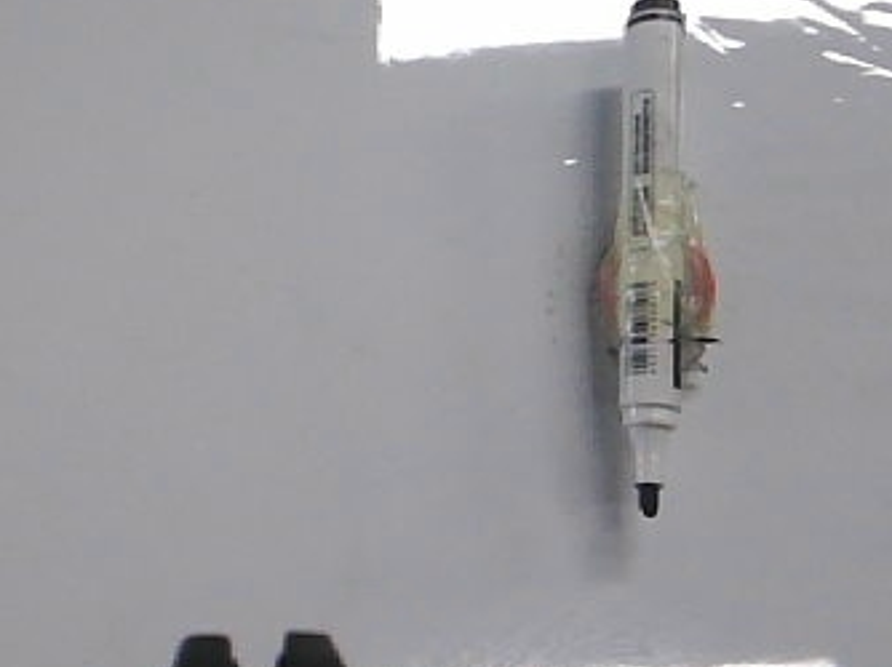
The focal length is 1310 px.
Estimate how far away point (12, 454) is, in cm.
33.9
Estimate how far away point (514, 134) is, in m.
0.364
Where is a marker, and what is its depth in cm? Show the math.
Pixel: (660, 286)
Endpoints: (603, 261), (704, 249)
Apparent size = √((704 - 603)² + (261 - 249)²) = 102 px
True size ≈ 2.5 cm
Distance = focal length × true size / apparent size = 1310 × 2.5 / 102 = 32.1 cm
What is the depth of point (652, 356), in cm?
32.1
